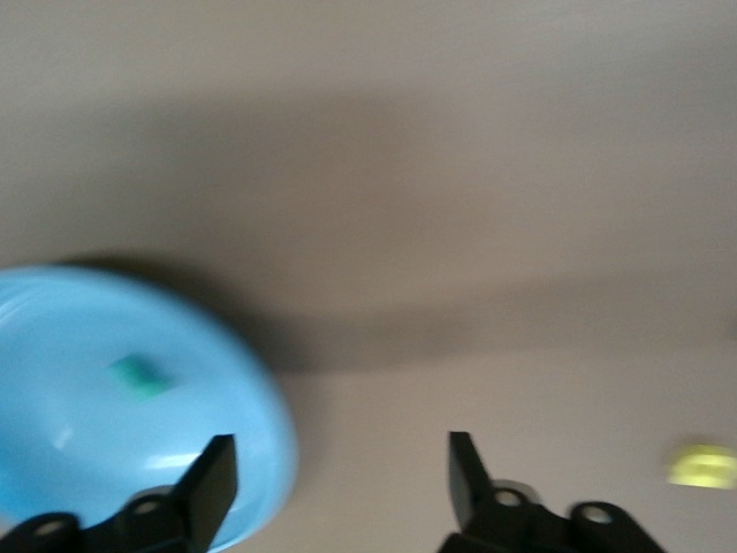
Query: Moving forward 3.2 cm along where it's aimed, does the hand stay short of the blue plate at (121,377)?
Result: yes
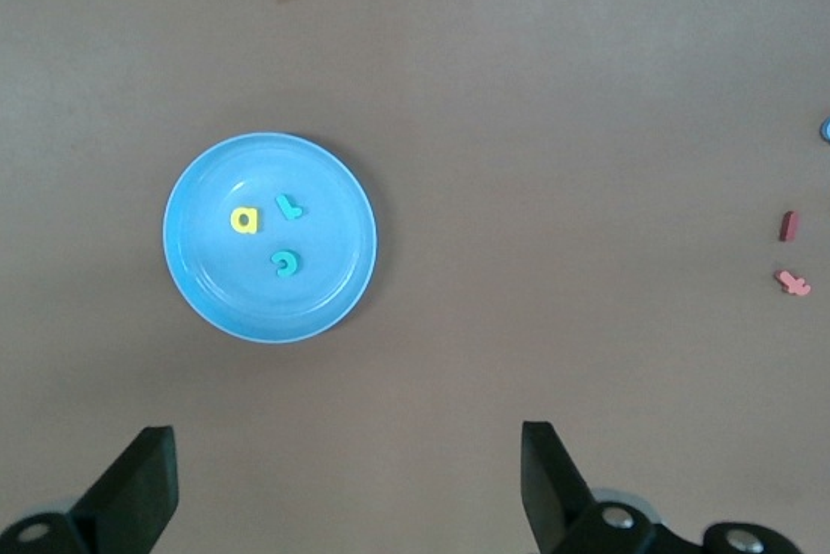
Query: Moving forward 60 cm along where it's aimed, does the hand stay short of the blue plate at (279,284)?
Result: no
